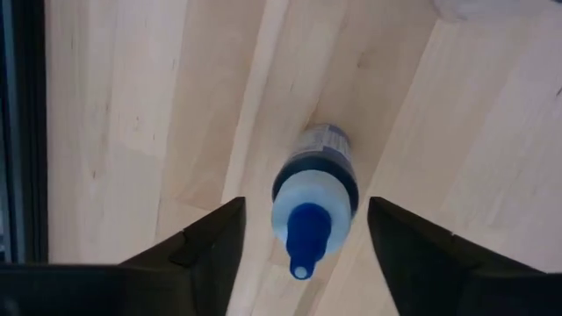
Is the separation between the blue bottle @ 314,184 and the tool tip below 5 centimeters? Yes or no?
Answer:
yes
